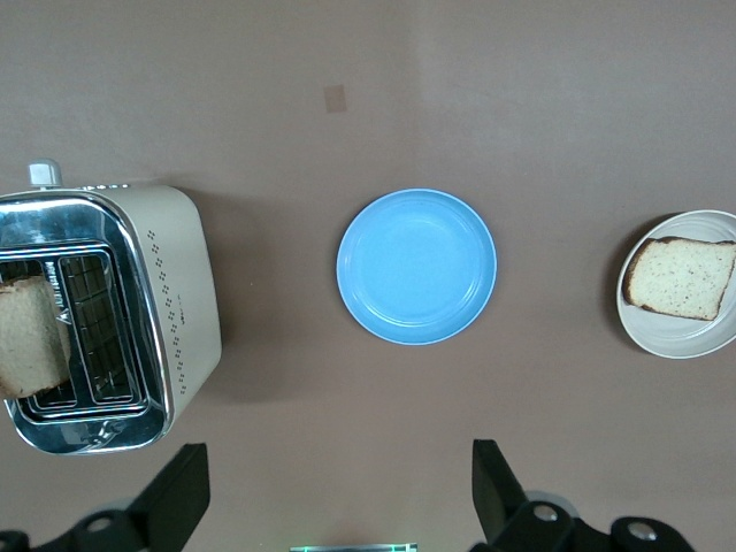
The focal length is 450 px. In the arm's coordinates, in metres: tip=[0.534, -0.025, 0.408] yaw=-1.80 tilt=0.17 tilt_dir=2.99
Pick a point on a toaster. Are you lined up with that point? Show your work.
Toaster: pixel (174, 299)
Spot straight below the gripper: (358, 248)
Offset right in the picture ≈ -0.182 m
Offset up in the picture ≈ -0.024 m
Picture right, in the arm's axes = (cos(yaw), sin(yaw)) = (cos(-1.80), sin(-1.80)) = (-0.227, -0.974)
Picture up, in the arm's axes = (-sin(yaw), cos(yaw)) = (0.974, -0.227)
Move = offset right * picture right + offset up * picture up = -0.182 * (-0.227, -0.974) + (-0.024) * (0.974, -0.227) = (0.018, 0.183) m
Goal = tip + move = (0.534, -0.025) + (0.018, 0.183) = (0.552, 0.158) m
Distance to move = sqrt(0.018^2 + 0.183^2) = 0.184 m
Lined up (within 0.02 m)? 0.184 >= 0.02, so no
